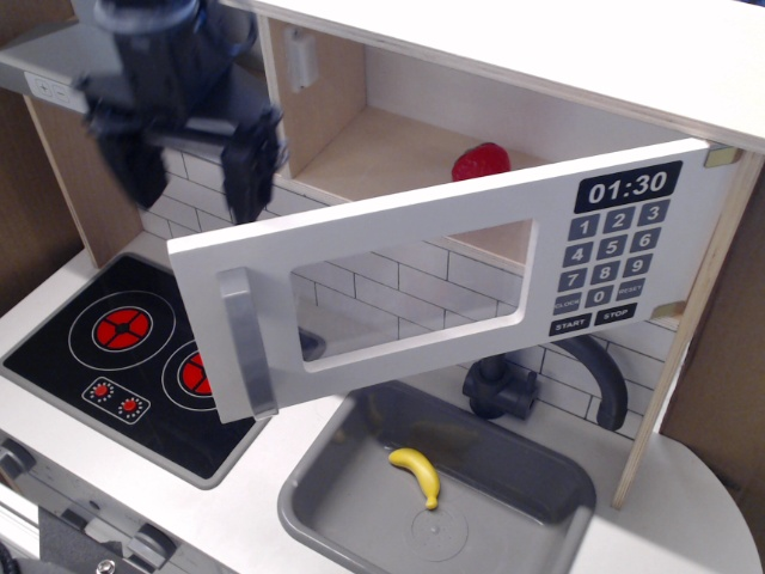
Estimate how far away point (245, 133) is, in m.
0.33
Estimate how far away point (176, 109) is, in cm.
31.5
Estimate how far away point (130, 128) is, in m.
0.34
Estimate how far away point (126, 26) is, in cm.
27.9
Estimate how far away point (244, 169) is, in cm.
32.4
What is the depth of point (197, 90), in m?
0.32
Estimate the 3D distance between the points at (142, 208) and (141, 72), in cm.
8.6
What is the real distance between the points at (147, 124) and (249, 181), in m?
0.06
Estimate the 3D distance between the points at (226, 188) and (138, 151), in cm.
5.5
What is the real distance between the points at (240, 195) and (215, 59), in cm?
6.1
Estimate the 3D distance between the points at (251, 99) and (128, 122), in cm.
6.6
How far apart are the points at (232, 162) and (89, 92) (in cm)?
7.5
